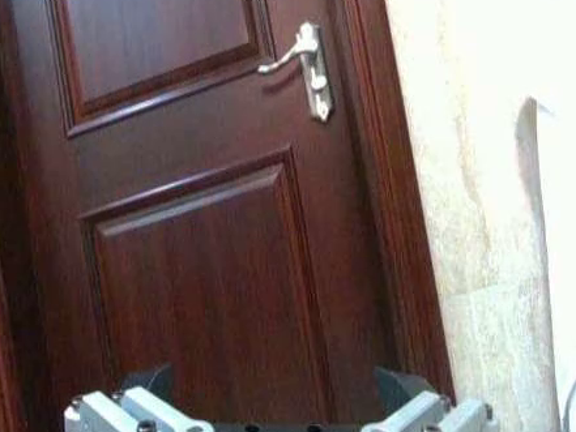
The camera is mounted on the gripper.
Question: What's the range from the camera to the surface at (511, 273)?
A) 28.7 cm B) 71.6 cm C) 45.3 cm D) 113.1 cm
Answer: B

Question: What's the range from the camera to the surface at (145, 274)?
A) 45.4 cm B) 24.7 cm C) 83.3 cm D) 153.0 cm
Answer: C

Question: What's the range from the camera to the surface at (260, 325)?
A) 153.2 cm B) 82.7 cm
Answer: B

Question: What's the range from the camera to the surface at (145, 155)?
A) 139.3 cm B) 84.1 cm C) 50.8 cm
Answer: B

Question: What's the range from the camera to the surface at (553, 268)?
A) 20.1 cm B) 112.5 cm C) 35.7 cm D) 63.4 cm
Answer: D

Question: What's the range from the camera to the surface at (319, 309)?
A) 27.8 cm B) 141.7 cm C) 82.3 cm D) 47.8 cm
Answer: C

